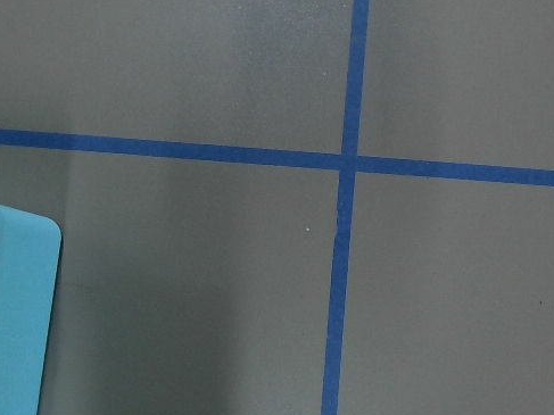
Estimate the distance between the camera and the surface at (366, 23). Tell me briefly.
It's about 34.0 cm away.
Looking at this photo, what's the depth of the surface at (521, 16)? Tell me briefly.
I'd estimate 34.0 cm.
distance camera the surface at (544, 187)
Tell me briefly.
Maybe 33.5 cm.
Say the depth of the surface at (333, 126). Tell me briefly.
33.6 cm from the camera.
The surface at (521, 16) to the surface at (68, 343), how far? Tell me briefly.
Looks like 35.6 cm.
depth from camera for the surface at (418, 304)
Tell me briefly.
Looks like 33.1 cm.
